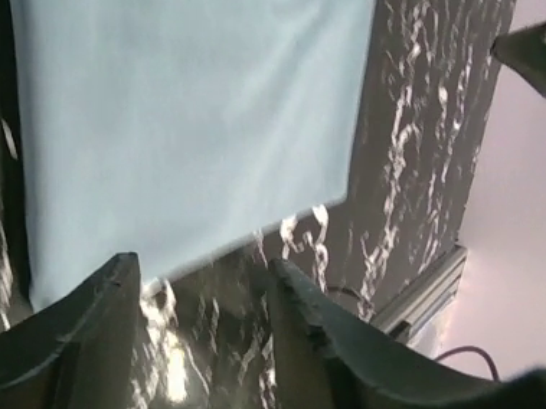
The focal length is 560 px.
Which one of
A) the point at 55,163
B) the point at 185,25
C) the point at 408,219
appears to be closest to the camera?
the point at 55,163

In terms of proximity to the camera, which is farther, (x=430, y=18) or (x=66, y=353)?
(x=430, y=18)

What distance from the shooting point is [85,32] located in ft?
0.644

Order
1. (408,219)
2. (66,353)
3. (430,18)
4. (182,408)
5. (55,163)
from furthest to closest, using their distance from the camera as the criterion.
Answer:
(408,219)
(430,18)
(182,408)
(55,163)
(66,353)

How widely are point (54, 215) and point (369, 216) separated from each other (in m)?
0.355

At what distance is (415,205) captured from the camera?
616 mm

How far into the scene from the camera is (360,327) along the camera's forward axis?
0.100 meters

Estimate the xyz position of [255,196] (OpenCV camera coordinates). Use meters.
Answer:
(-0.011, -0.005, 0.324)

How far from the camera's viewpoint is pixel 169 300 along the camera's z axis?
0.317 metres

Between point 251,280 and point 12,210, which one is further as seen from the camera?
point 251,280

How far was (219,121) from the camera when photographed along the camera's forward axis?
0.274 metres

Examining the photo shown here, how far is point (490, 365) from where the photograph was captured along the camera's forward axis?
0.906m

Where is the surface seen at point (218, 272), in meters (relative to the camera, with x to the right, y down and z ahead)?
(-0.035, 0.043, 0.350)

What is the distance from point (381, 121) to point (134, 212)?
28.4cm

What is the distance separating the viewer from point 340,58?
1.154ft

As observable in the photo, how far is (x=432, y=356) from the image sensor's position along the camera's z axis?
922mm

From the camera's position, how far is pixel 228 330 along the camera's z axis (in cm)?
38.3

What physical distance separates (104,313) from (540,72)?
0.375 m

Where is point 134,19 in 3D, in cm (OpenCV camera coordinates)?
(-5.4, -7.2, 21.3)

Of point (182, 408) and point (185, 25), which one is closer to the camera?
point (185, 25)

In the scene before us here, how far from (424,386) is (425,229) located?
2.036 ft

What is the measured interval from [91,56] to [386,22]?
283 mm

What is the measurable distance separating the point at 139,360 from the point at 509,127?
0.627 m
